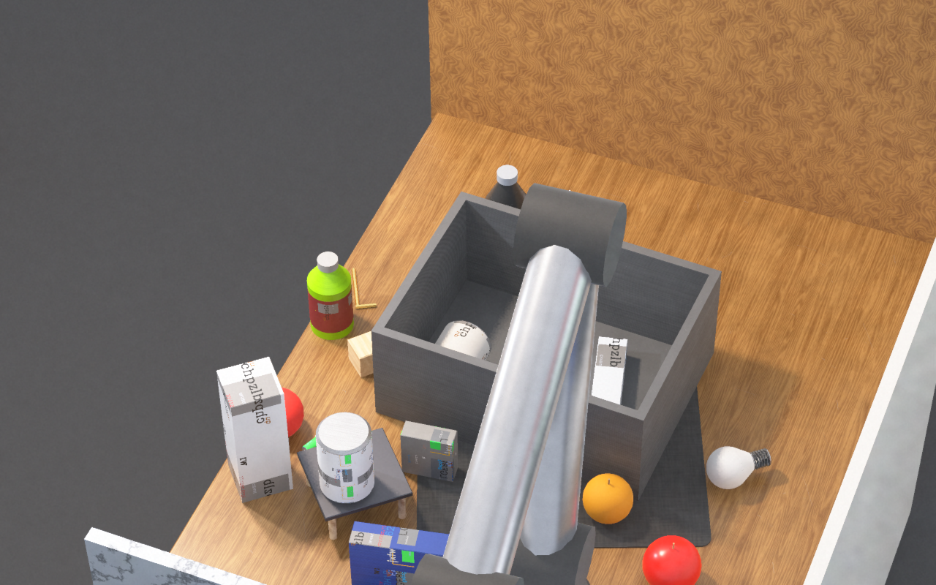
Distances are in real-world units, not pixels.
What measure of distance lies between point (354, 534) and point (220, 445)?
1.11 m

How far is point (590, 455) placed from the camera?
332.2 cm

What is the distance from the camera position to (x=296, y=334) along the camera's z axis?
4.45 meters

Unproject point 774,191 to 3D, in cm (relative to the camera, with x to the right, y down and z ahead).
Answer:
(47.0, -15.5, 373.4)

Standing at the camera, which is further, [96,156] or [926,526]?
[96,156]

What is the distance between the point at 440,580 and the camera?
2.62 m

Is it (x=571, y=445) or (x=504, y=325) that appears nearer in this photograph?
(x=571, y=445)

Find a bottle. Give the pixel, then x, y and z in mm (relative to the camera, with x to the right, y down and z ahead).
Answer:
[330,298], at (-198, 9, 3497)

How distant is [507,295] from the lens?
3.61m

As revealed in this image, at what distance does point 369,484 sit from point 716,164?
2.737 feet

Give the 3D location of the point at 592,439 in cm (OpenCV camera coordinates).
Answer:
(16.9, 19.9, 329.6)

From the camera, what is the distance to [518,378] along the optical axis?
106.73 inches

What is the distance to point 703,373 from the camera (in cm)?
350.4

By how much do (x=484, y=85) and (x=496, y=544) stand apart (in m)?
1.31

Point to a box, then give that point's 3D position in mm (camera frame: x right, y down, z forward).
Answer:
(255, 429), at (-284, 183, 3254)

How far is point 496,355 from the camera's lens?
3.53 m

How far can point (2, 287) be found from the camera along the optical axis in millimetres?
4542

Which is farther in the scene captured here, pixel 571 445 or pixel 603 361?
pixel 603 361

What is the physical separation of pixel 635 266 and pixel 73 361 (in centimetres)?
135.7
